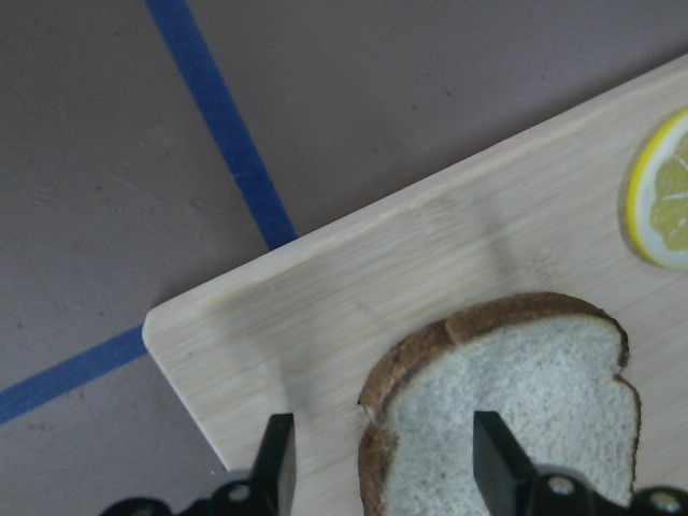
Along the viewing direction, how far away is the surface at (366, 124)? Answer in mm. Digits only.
155

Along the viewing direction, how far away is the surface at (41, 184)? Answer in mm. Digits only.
138

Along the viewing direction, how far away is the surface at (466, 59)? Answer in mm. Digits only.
156

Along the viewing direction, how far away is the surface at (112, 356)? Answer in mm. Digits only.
158

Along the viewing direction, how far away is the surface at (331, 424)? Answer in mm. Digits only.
166

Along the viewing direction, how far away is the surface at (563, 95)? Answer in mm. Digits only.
167

